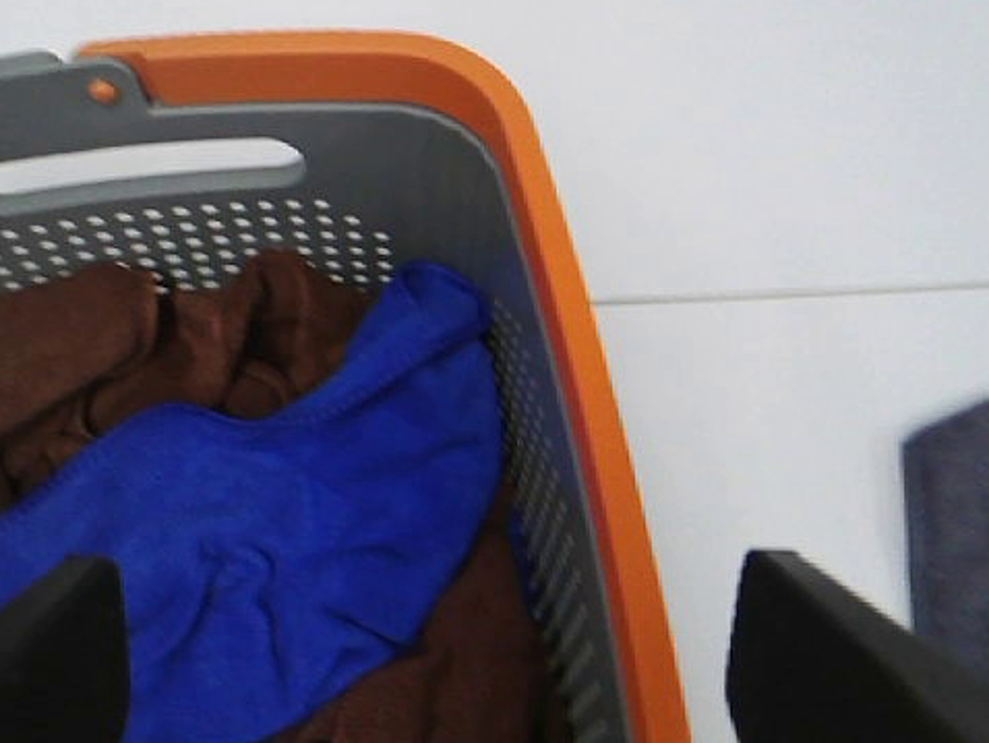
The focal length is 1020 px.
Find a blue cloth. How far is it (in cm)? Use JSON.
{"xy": [288, 547], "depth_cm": 37.1}
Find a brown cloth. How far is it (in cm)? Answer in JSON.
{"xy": [36, 371], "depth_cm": 38.6}
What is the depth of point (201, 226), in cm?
38.3
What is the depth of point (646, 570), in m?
0.239
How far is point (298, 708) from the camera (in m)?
0.364
